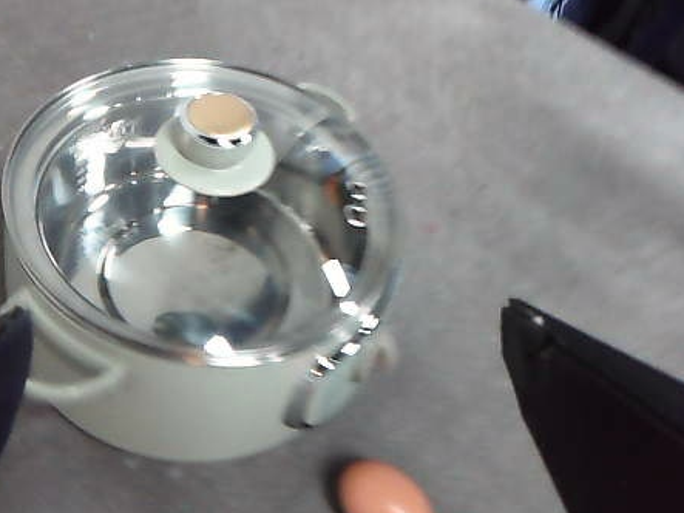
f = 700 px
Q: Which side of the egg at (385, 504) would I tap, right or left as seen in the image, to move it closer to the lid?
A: right
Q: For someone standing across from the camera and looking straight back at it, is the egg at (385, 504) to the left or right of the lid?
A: left
